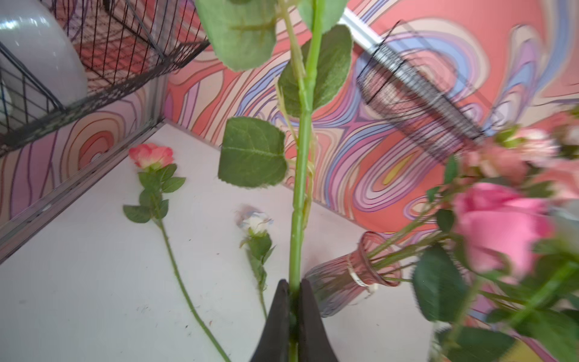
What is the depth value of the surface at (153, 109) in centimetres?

As far as I can tell, the surface at (153, 109) is 58.5 cm from the camera.

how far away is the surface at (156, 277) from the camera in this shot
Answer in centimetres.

The scene depth at the surface at (156, 277) is 36.4 cm.

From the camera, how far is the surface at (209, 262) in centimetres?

The depth of the surface at (209, 262) is 42.6 cm.

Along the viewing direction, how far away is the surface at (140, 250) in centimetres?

The distance from the camera to the surface at (140, 250) is 37.7 cm.

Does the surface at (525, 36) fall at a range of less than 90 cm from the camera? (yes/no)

yes

